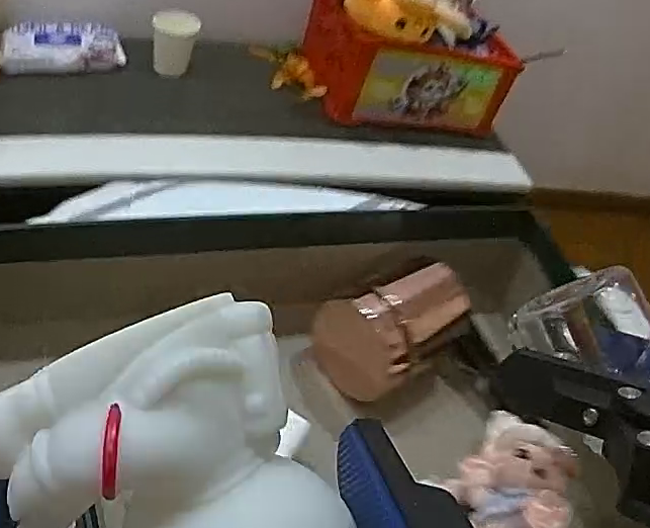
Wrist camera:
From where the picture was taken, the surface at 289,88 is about 39.9 inches away.
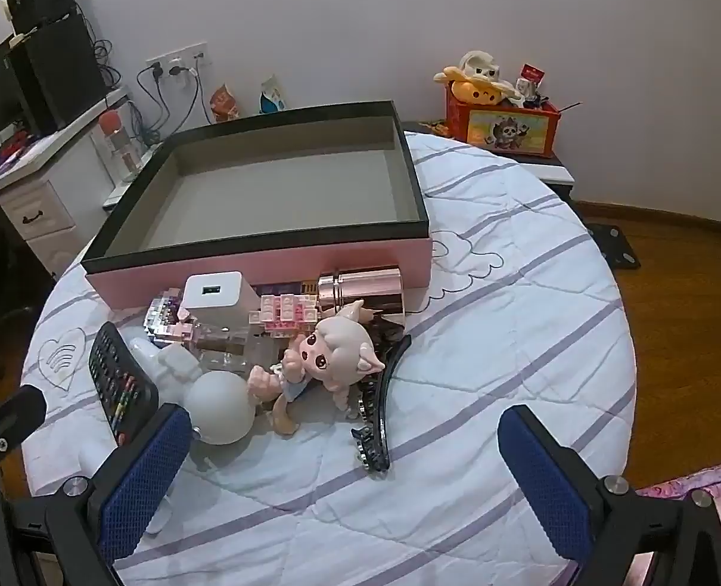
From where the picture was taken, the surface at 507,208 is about 12.8 inches away.
